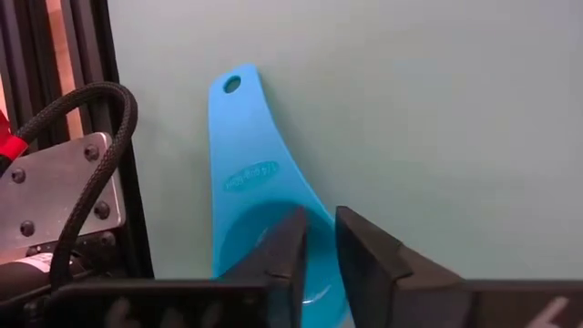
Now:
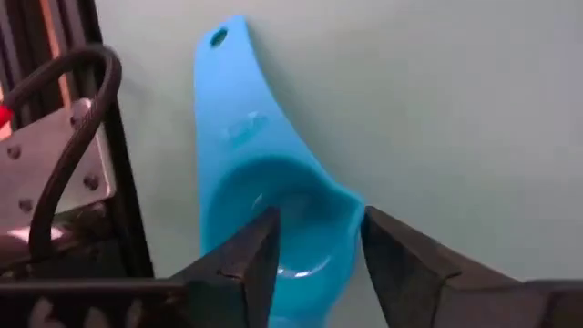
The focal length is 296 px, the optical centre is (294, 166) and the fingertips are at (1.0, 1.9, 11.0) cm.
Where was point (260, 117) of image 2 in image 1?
[271, 162]
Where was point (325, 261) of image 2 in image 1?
[325, 290]
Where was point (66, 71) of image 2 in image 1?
[80, 105]
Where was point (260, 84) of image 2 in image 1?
[274, 134]
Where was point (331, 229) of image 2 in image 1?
[328, 260]
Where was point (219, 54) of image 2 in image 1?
[233, 99]
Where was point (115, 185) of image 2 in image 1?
[125, 216]
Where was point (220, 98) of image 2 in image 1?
[235, 143]
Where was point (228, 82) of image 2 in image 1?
[242, 128]
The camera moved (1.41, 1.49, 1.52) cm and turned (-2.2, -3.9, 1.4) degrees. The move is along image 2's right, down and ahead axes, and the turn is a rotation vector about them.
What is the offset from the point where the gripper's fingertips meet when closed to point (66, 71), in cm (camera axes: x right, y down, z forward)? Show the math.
Match in image 1: (80, 105)
Lens distortion: small
Corrected for the turn = (80, 105) rotated by (2.2, 3.9, -1.4) degrees = (106, 101)
Disparity in x = 106 − 66 = 40 px
Pixels from centre = 106 − 294 = -188 px
Depth = (focal length × move right − pixels from centre × move ahead) / disparity = (296 × 1.41 − (-188) × 1.52) / 40 = (417.36 − (-285.76)) / 40 = 703.12 / 40 = 17.6 cm
Right of the camera ≈ -13.8 cm
Down from the camera ≈ -5.7 cm
Offset = (right, down, depth) − fingertips = (-13.8, -5.7, 17.6) − (1.0, 1.9, 11.0) = (-14.8, -7.6, 6.6) cm
Between the fingers? no
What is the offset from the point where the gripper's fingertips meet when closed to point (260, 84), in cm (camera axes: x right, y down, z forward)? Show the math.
Match in image 1: (274, 134)
Lens distortion: small
Corrected for the turn = (274, 134) rotated by (2.2, 3.9, -1.4) degrees = (293, 123)
Disparity in y = 123 − 84 = 39 px
Pixels from centre = 123 − 166 = -43 px
Depth = (focal length × move down − pixels from centre × move ahead) / disparity = (296 × 1.49 − (-43) × 1.52) / 39 = (441.04 − (-65.36)) / 39 = 506.4 / 39 = 13.0 cm
Right of the camera = (x − centre x) × depth / focal length = (260 − 294) × 13.0 / 296 = -1.5 cm
Down from the camera = (y − centre y) × depth / focal length = (84 − 166) × 13.0 / 296 = -3.6 cm
Offset = (right, down, depth) − fingertips = (-1.5, -3.6, 13.0) − (1.0, 1.9, 11.0) = (-2.5, -5.5, 2.0) cm
Between the fingers? no
